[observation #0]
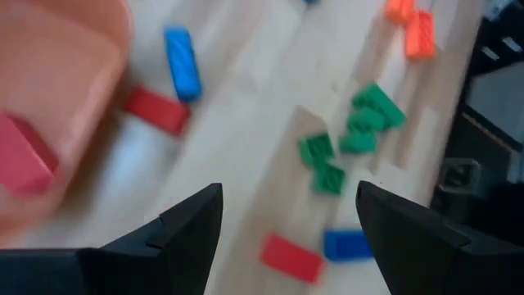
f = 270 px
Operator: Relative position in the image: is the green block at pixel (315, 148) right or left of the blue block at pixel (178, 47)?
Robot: right
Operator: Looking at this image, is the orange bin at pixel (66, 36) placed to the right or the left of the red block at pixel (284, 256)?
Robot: left
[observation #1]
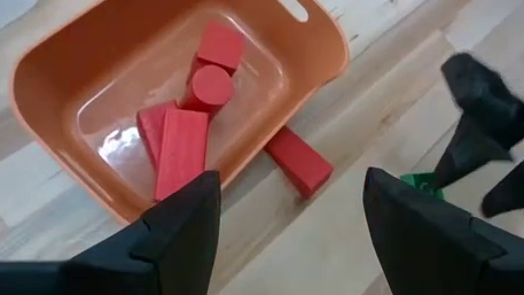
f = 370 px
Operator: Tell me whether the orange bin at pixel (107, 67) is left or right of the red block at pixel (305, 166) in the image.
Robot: left
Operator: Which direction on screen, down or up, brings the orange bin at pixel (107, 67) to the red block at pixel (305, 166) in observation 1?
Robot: down
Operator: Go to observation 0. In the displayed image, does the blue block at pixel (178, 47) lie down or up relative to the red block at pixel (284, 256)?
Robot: up
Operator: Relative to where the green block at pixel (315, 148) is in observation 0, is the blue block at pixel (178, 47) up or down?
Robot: up
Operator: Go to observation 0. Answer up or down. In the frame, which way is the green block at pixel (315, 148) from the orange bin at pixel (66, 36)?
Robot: down
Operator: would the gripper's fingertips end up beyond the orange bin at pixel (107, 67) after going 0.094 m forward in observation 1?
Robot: no
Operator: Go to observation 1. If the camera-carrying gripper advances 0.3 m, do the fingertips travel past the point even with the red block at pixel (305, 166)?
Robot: yes
